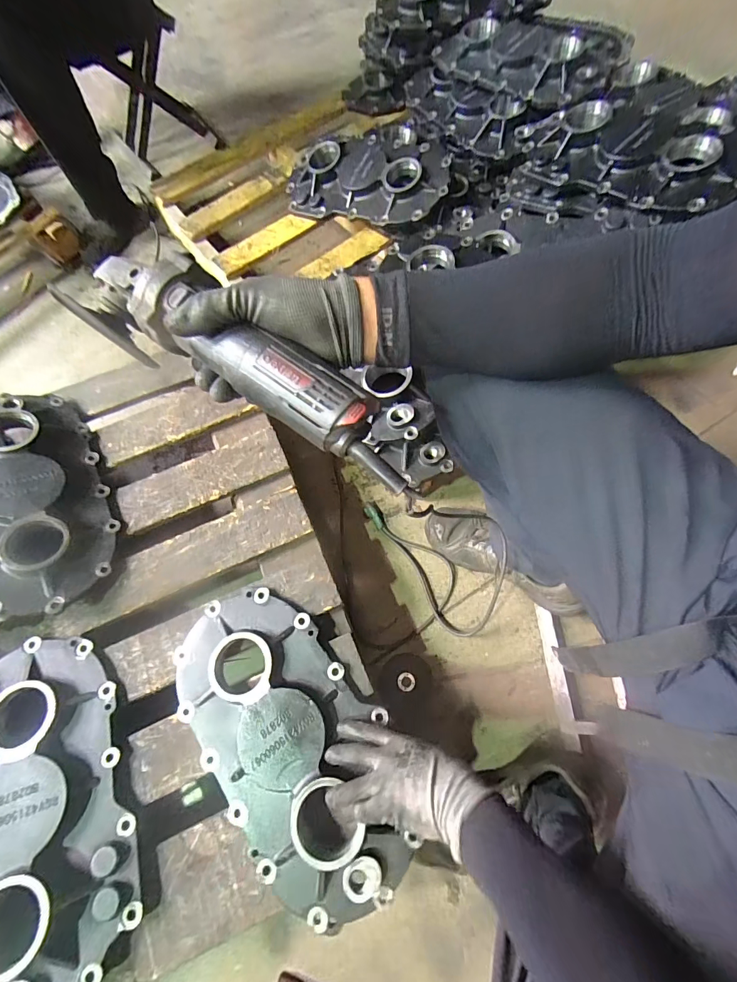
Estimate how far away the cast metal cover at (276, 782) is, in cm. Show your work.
Opposite edges: (223, 598), (378, 909)
Real size: about 44.7 cm
Size in pixels = sqrt((378 - 223)^2 + (909 - 598)^2) = 347 px
Focal length: about 400 px
Depth = focal length * real size / size in pixels = 400 * 44.7 / 347 = 51.5 cm
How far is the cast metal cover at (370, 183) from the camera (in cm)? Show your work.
Opposite edges: (287, 192), (450, 165)
Real size: about 38.7 cm
Size in pixels = sqrt((450 - 287)^2 + (192 - 165)^2) = 165 px
Depth = focal length * real size / size in pixels = 400 * 38.7 / 165 = 93.8 cm
